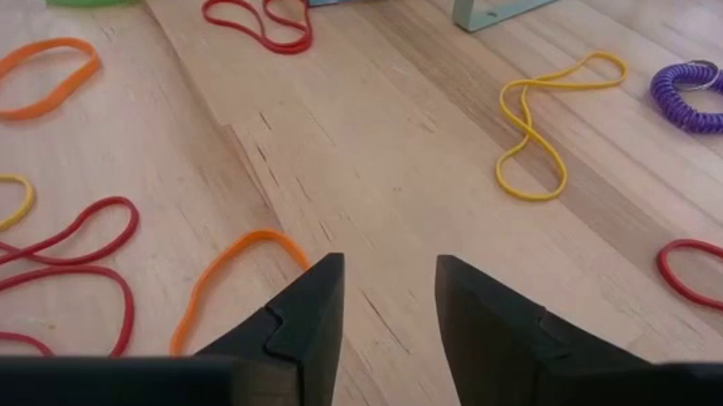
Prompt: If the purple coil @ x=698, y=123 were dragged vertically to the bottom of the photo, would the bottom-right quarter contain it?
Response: yes

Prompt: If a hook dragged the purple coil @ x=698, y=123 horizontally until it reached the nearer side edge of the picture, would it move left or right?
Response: right

